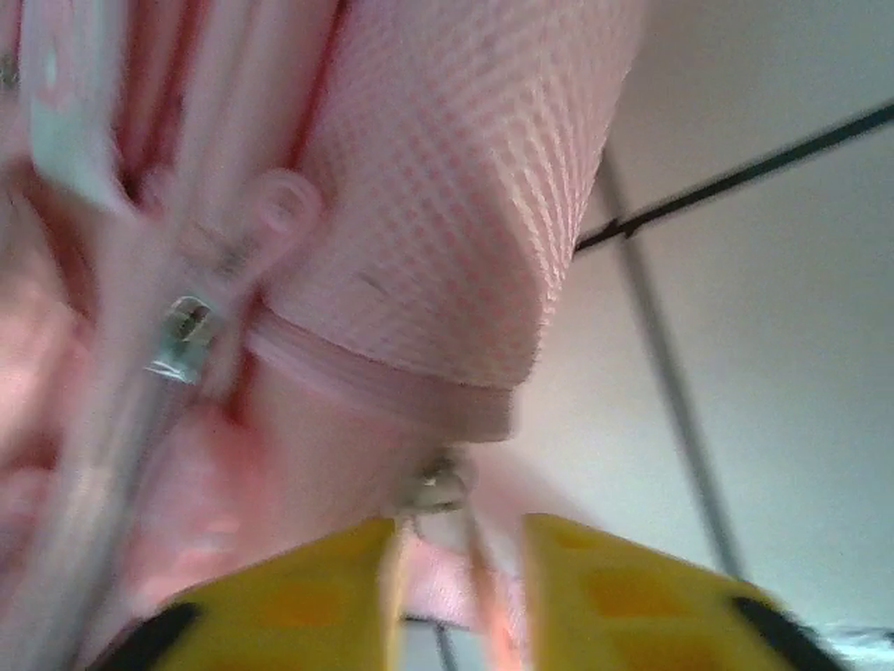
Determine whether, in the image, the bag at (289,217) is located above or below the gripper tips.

Above

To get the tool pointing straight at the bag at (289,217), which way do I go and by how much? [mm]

Left: 31 mm and up: 47 mm

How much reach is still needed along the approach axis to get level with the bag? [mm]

About 33 mm

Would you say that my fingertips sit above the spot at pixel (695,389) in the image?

No

